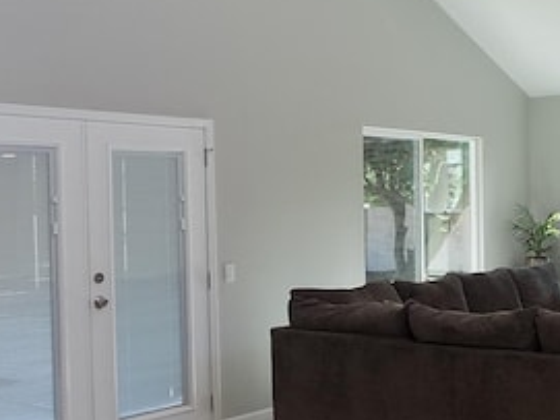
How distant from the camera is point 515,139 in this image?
9.00m

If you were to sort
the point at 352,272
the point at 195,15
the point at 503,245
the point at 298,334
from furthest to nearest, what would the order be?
the point at 503,245 > the point at 352,272 > the point at 195,15 > the point at 298,334

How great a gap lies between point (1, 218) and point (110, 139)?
0.80 metres

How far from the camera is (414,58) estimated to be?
25.1 ft

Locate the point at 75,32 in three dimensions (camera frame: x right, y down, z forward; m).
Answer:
(-1.15, -1.02, 5.39)

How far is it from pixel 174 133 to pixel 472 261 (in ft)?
12.4

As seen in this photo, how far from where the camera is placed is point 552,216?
28.9 feet

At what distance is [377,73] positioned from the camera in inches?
287

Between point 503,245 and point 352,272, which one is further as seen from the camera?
point 503,245

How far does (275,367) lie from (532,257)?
179 inches

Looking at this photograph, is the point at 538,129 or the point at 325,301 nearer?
the point at 325,301

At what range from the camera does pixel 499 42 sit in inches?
325

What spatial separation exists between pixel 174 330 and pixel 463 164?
12.4 ft

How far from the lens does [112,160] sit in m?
5.55

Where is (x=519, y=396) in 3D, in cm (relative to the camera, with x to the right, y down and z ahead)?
(110, 86, 398)

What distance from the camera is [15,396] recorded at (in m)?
5.16

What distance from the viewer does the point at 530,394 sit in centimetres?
394

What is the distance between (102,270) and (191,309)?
715mm

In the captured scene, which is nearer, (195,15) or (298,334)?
(298,334)

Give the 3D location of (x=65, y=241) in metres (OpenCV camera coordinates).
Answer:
(-1.20, 0.18, 5.31)

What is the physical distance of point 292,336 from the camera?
5.08 meters

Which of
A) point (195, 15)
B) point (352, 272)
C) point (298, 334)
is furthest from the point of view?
point (352, 272)

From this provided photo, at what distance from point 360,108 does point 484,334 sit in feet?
10.9
